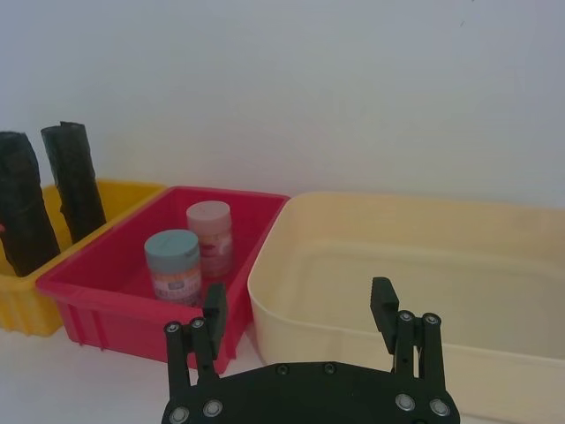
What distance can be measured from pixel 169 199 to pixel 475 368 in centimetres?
39.3

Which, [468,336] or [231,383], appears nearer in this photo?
[231,383]

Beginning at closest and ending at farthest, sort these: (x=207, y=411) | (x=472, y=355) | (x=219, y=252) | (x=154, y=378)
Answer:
(x=207, y=411), (x=472, y=355), (x=154, y=378), (x=219, y=252)

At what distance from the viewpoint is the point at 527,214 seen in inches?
16.20

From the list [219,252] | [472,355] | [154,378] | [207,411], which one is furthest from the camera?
[219,252]

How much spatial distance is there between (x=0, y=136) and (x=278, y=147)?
315mm

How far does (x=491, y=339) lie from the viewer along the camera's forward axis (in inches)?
13.03

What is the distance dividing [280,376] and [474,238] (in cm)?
40.4

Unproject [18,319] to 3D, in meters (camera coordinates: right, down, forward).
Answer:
(-0.249, 0.100, 0.321)

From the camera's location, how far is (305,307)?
373mm

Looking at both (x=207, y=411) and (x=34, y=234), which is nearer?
(x=207, y=411)

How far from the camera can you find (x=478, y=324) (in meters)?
0.347

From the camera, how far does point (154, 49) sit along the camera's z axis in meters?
0.475

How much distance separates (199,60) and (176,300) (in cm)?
32.6

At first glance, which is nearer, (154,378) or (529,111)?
(154,378)

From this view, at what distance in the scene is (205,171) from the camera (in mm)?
541

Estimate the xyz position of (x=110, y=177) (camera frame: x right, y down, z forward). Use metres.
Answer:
(-0.291, -0.058, 0.579)

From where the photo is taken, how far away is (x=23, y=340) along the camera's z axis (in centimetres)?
32.3

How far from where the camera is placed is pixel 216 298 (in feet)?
0.512

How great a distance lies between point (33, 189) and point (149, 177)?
0.237 m

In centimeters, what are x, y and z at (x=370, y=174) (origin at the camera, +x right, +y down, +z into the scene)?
(12.2, -5.3, 49.3)

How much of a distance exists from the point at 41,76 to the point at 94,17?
135 mm

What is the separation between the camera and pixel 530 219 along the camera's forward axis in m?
0.412
